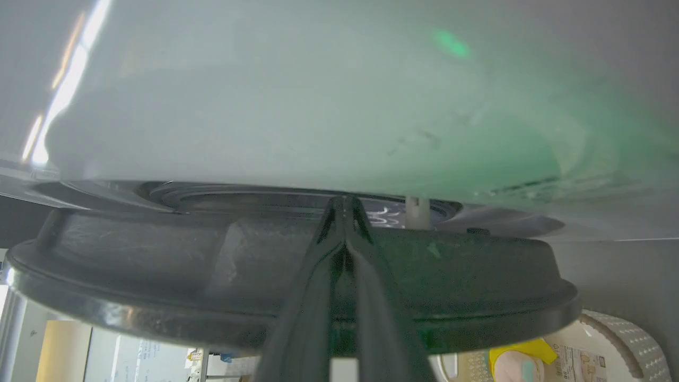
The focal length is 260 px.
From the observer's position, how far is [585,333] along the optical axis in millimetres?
405

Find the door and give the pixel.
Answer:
(159, 276)
